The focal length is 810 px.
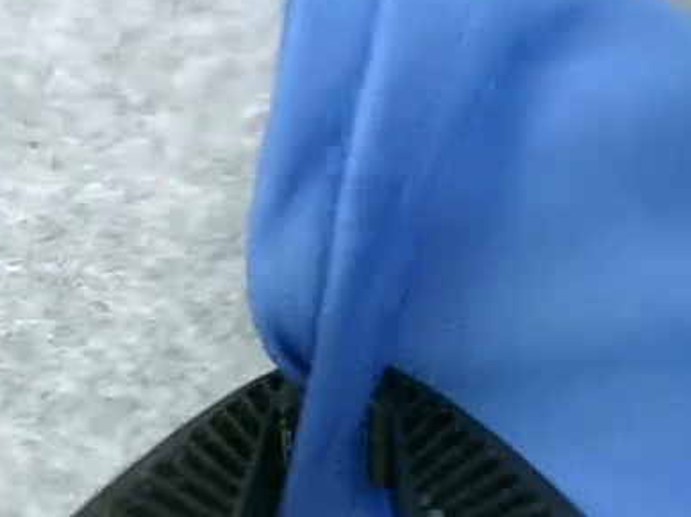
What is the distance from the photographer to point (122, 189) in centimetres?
13.0

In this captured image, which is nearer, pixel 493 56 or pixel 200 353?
pixel 493 56

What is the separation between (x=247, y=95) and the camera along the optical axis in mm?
123

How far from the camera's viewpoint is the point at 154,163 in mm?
128

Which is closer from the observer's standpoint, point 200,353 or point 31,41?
point 31,41

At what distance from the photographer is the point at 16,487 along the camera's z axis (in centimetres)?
16.2

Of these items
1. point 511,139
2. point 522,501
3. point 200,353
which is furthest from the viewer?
point 200,353

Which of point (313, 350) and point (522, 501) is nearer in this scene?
point (522, 501)

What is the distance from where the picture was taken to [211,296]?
14.0 centimetres

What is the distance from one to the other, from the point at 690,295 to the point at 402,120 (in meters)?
0.051

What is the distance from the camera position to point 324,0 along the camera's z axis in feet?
0.365

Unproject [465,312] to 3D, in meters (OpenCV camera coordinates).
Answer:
(0.018, 0.008, 0.124)

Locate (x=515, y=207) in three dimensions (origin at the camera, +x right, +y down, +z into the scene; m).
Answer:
(0.025, -0.007, 0.119)

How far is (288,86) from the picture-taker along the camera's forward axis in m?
0.112

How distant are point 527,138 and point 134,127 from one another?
0.059 m

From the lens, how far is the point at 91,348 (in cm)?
14.5

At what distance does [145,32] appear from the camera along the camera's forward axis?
0.118 metres

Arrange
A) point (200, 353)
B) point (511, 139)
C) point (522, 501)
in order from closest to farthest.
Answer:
point (522, 501) → point (511, 139) → point (200, 353)

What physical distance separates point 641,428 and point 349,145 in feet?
0.210

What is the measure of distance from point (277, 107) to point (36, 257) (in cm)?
5.2

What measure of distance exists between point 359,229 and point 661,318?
48 millimetres

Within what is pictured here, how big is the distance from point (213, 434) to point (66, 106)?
0.180 ft

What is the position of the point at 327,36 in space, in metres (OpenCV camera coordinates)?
(-0.002, -0.031, 0.111)
